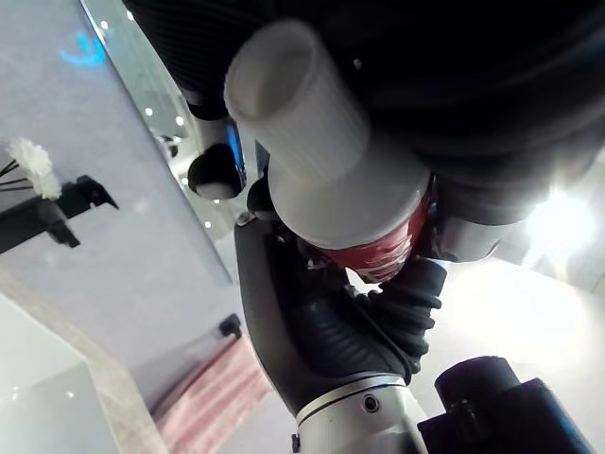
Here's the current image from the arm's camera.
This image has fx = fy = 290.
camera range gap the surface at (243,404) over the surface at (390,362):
73.8 cm.
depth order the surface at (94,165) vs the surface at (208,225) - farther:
The surface at (208,225).
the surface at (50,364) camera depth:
41.3 cm.
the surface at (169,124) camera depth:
52.6 cm.
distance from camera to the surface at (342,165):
6.1 cm.
